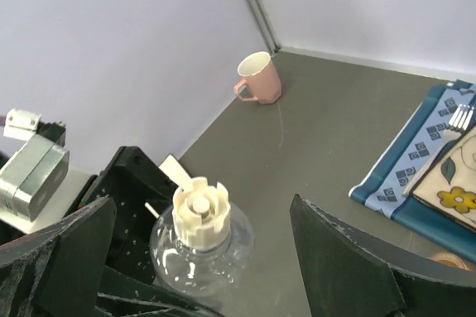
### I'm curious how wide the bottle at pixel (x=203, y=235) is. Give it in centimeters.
Approximately 6.4 cm.

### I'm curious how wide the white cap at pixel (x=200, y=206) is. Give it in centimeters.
Approximately 3.1 cm.

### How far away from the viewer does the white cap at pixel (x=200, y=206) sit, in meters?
0.176 m, roughly.

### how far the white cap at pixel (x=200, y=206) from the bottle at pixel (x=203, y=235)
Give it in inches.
Looks like 0.6 in.

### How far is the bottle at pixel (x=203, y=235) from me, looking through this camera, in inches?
Approximately 6.9 in.

